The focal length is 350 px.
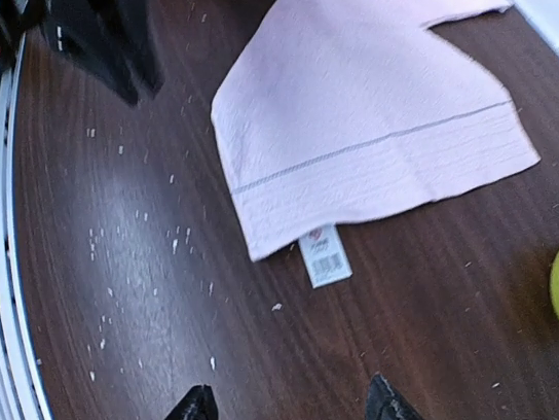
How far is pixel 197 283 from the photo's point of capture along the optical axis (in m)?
0.28

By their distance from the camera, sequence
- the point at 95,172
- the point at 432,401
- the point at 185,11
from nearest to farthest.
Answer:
the point at 432,401 → the point at 95,172 → the point at 185,11

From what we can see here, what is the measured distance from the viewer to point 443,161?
0.951 ft

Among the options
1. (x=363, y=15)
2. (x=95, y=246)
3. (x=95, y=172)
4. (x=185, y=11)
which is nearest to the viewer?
(x=95, y=246)

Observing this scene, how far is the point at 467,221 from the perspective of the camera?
0.27 m

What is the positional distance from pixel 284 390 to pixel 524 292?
0.719 ft

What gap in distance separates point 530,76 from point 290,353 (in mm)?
396

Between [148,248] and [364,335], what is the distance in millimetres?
194

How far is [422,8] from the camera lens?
35.6cm

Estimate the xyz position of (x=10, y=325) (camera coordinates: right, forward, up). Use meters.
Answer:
(-0.284, 0.277, -0.120)

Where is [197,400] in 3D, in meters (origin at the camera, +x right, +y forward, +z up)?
(-0.022, 0.081, -0.050)

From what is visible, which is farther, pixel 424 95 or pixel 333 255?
pixel 424 95

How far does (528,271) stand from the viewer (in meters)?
0.25

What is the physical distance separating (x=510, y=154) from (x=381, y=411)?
304mm

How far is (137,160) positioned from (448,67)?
1.106 feet

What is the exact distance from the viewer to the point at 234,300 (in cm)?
26.9

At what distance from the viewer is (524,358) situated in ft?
0.74

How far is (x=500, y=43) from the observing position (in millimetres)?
332

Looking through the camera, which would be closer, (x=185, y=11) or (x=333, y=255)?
(x=333, y=255)

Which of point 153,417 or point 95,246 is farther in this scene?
point 95,246

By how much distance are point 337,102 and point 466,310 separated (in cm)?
21.9

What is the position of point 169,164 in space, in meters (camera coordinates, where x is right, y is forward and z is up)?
(-0.104, 0.315, 0.043)

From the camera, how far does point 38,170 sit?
335 millimetres
